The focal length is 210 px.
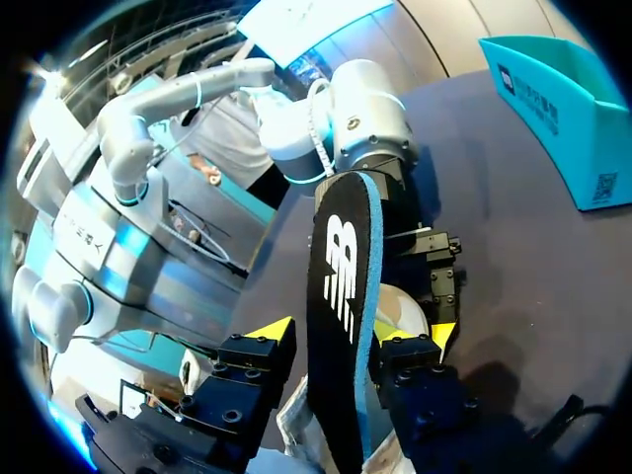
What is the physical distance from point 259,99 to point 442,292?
538 mm

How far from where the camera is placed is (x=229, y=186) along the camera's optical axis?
222.2 centimetres

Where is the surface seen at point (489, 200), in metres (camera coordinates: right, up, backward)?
(0.200, 0.053, -0.202)

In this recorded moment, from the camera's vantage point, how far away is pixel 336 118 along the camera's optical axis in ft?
0.704

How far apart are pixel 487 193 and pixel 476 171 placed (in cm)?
4.7

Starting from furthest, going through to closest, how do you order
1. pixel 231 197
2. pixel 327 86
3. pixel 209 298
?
pixel 231 197, pixel 209 298, pixel 327 86

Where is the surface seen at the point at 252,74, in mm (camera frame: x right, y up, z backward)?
(-205, 442, -384)

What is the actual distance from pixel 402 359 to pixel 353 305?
31 millimetres

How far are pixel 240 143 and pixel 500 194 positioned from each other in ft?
3.771

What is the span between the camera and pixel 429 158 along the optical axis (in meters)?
0.310

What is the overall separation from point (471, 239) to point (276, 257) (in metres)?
0.376

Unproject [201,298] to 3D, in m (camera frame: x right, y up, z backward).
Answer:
(-0.463, -0.201, -0.629)

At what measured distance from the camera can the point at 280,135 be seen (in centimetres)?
24.4

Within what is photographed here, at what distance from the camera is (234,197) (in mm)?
2270

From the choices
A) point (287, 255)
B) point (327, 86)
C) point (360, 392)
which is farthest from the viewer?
point (287, 255)

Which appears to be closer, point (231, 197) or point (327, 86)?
point (327, 86)

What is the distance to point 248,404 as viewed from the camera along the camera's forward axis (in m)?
0.049

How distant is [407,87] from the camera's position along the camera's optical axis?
1303 mm

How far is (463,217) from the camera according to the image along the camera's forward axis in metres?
0.218

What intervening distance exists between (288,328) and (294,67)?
2222mm

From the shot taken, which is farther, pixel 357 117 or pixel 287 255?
pixel 287 255

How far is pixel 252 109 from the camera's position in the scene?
44.0 cm

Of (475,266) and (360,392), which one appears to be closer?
(360,392)
